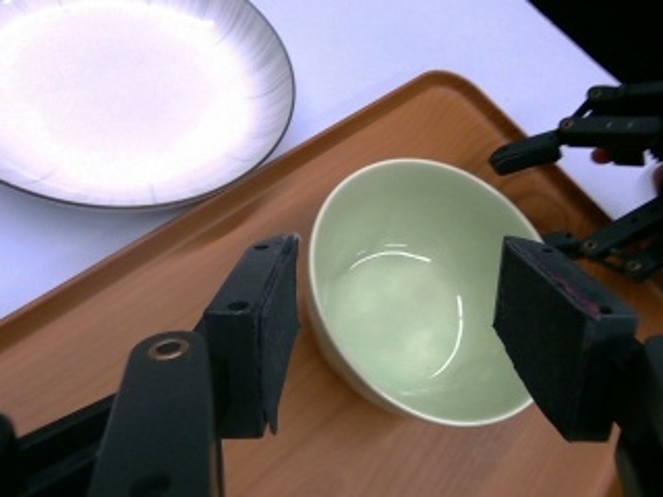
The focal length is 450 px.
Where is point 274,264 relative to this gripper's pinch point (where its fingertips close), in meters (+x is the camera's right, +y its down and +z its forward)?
(-0.027, -0.004, -0.023)

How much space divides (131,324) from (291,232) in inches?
3.64

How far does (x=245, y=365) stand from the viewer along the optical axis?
0.244 feet

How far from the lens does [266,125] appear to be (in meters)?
0.264

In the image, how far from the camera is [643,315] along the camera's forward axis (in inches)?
11.78

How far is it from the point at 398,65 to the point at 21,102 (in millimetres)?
244

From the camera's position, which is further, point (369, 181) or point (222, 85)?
point (222, 85)

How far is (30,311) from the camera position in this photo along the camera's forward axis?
0.631 feet

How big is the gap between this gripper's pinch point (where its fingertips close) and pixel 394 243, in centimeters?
14.1

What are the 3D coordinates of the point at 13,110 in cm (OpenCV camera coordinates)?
(-16.0, -7.0, 23.4)

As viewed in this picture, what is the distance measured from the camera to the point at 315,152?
278mm

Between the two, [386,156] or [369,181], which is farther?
[386,156]

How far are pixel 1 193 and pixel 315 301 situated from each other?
0.543ft

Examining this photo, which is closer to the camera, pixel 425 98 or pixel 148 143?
pixel 148 143

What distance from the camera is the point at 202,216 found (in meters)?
0.236

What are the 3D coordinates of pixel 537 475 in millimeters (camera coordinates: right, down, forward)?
(110, 121, 233)

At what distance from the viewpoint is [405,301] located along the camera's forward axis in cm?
24.5

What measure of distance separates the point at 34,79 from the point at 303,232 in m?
0.164

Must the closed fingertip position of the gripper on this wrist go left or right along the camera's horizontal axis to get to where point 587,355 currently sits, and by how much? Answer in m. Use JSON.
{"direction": "right", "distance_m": 0.026}

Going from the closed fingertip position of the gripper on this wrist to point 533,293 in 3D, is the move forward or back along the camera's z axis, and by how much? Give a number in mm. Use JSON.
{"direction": "back", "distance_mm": 27}

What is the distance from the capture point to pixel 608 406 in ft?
0.236

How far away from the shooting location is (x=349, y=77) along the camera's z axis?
32.1cm

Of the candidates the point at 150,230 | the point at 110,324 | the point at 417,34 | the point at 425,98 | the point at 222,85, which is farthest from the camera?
the point at 417,34

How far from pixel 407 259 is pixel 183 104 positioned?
158 millimetres

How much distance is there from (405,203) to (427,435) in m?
0.120

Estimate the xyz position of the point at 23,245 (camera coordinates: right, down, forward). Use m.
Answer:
(-0.142, -0.001, 0.214)

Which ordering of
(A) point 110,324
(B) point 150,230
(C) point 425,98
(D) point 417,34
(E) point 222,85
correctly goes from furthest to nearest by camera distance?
(D) point 417,34 → (C) point 425,98 → (E) point 222,85 → (B) point 150,230 → (A) point 110,324
